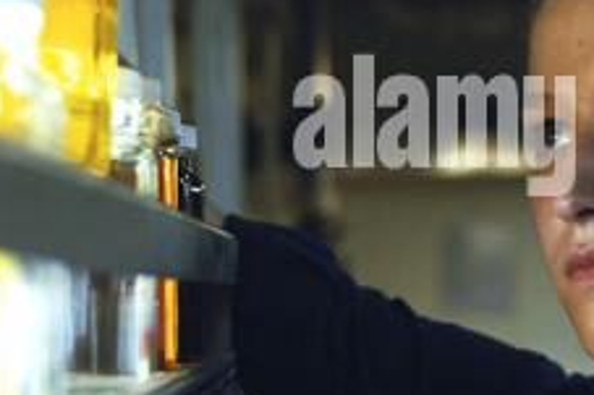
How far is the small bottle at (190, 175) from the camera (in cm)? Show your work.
Endpoints: (189, 123), (193, 216)
Physical size ≈ 4.9 cm
Size in the image = sqrt((193 - 189)^2 + (216 - 123)^2) = 93 px
Focal length ≈ 1230 px
Distance = focal length * physical size / size in the image = 1230 * 4.9 / 93 = 64.8 cm
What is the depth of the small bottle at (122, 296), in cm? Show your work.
Endpoints: (124, 67), (122, 375)
Physical size ≈ 13.8 cm
Size in the image = sqrt((124 - 122)^2 + (375 - 67)^2) = 308 px
Distance = focal length * physical size / size in the image = 1230 * 13.8 / 308 = 55.1 cm
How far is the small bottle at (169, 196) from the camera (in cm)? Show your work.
Endpoints: (160, 87), (167, 370)
Physical size ≈ 13.7 cm
Size in the image = sqrt((167 - 160)^2 + (370 - 87)^2) = 283 px
Distance = focal length * physical size / size in the image = 1230 * 13.7 / 283 = 59.5 cm
